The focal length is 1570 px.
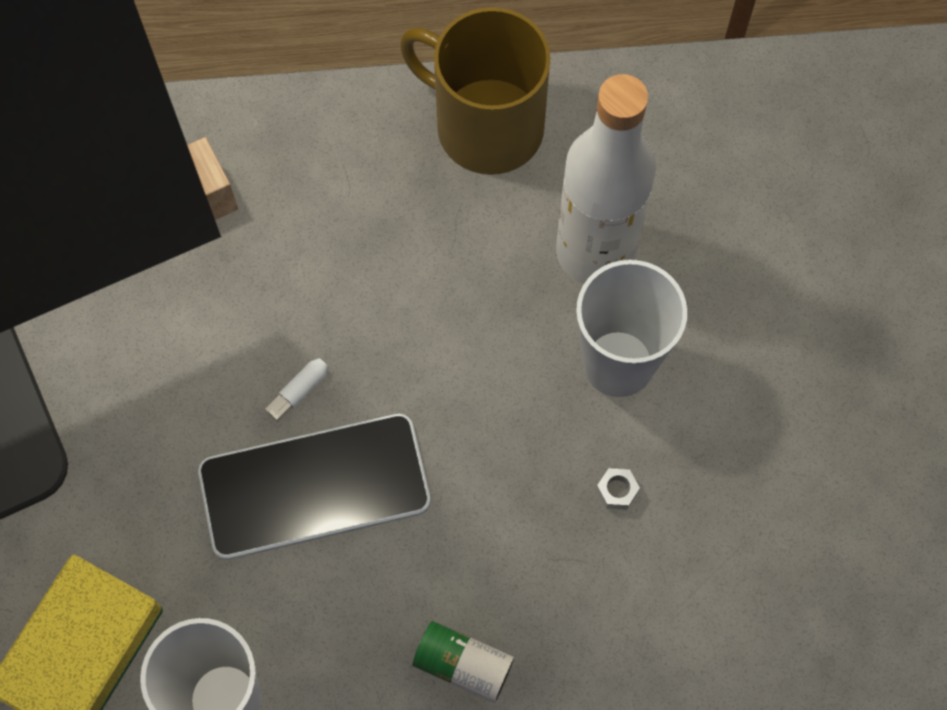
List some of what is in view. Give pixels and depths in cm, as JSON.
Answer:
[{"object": "nut", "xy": [621, 477], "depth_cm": 110.3}, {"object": "phone", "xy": [313, 486], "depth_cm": 110.2}]

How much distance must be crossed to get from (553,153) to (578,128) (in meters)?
0.029

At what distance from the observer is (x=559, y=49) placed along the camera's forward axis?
2.301 metres

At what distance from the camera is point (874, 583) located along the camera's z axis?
1.086 meters

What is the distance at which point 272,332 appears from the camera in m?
1.150

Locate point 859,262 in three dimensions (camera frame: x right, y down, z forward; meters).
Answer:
(0.288, -0.069, 1.169)

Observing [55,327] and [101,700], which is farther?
[55,327]

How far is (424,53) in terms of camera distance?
2.299 meters

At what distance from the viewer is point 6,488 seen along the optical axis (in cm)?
110.0

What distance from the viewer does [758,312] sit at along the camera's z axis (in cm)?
115.5

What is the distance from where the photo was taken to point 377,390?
1.135 meters

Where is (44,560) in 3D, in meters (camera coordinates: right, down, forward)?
(-0.299, 0.144, 1.092)

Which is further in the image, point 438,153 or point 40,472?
point 438,153

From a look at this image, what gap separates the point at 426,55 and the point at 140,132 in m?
1.440

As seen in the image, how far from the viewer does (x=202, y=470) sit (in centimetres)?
110.6

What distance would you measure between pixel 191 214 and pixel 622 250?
0.305 m

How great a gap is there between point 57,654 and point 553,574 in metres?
0.338

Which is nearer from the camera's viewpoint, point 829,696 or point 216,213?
point 829,696
